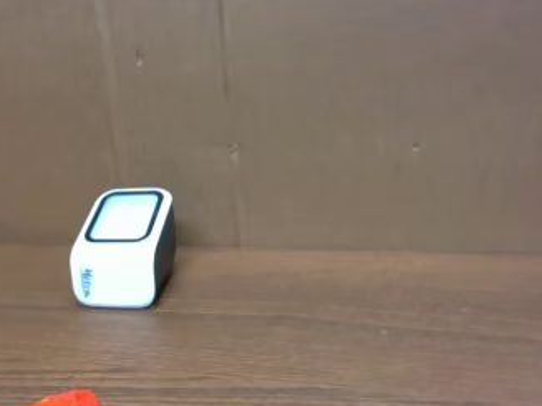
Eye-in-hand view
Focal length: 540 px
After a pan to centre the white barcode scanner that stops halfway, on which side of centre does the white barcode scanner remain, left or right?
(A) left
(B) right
(A) left
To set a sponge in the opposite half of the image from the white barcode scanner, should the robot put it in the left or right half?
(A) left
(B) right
(B) right
